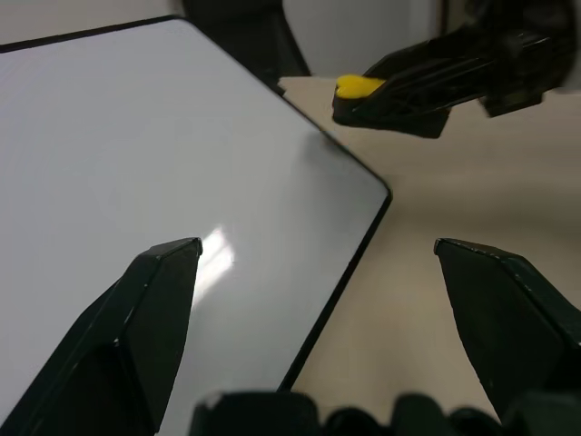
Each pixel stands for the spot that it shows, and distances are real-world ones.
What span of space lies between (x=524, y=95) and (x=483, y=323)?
143mm

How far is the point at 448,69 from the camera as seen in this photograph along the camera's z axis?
165mm

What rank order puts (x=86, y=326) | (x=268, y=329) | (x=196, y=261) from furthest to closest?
(x=268, y=329) > (x=196, y=261) > (x=86, y=326)

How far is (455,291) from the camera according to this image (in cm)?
9.2

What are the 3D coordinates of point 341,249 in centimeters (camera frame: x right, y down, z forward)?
(2.8, 1.6, 19.7)

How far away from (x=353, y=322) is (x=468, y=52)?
0.148m

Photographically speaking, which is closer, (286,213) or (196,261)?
(196,261)

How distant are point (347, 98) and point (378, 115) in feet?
0.063

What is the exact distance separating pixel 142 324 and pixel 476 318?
71 millimetres

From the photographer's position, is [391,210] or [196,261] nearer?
[196,261]

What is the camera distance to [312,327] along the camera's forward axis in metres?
0.163

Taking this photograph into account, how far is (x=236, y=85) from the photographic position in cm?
23.5

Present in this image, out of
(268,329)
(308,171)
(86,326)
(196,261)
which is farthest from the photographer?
(308,171)

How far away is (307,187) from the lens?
21.1cm

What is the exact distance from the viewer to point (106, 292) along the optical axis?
0.067 metres

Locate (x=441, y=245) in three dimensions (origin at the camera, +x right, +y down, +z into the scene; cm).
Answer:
(4.2, 0.7, 10.0)

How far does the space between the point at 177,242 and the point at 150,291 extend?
0.025 metres

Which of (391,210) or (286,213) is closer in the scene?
(286,213)

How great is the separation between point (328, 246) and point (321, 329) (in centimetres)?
4.6

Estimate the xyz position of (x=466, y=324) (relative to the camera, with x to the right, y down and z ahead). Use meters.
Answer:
(0.042, 0.025, 0.085)

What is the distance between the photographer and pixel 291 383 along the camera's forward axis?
0.147 metres

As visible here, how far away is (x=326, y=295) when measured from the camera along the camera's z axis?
17.5 cm

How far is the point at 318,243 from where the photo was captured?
191 millimetres
